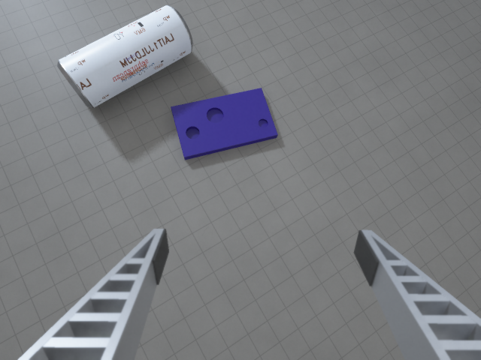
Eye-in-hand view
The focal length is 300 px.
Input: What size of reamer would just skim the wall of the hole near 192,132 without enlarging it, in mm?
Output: 15
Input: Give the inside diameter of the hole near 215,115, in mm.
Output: 19
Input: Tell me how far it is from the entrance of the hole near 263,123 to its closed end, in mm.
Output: 3
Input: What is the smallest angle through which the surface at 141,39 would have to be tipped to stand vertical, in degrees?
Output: 70
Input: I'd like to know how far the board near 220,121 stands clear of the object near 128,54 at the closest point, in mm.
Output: 41
